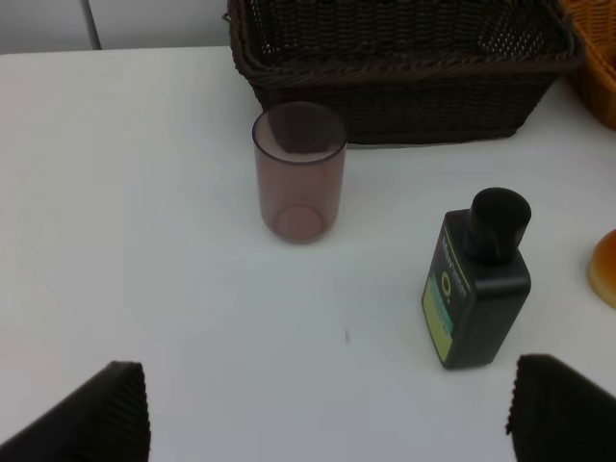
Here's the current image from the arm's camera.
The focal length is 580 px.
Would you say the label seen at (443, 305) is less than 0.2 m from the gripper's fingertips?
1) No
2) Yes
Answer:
1)
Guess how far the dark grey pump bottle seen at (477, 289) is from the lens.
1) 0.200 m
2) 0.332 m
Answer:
2)
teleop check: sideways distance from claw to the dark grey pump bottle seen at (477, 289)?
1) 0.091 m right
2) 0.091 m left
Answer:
1)
